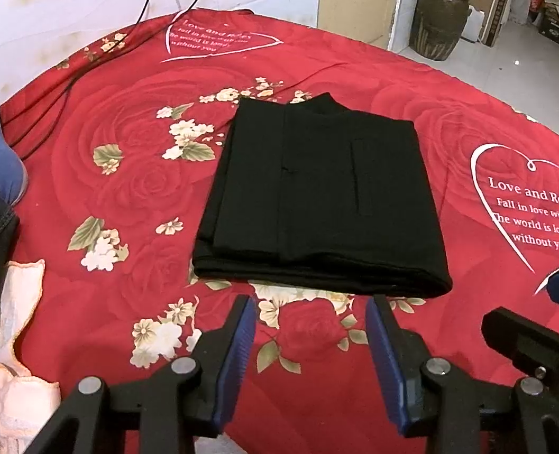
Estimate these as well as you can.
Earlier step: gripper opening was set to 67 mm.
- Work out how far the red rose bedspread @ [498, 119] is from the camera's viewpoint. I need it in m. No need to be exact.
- 0.39 metres
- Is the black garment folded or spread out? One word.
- Folded
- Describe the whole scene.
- A red bedspread with roses, pale flowers and white heart prints covers most of the view, and a black garment is folded near its middle. Dark gripper parts reach in from the bottom, and a pale pink fabric item is at the lower left. A pale floor and a dark bin are visible at the top right.
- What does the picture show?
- A folded black garment lies on a red floral bedspread, with dark gripper parts in the foreground.
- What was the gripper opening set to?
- 67 mm
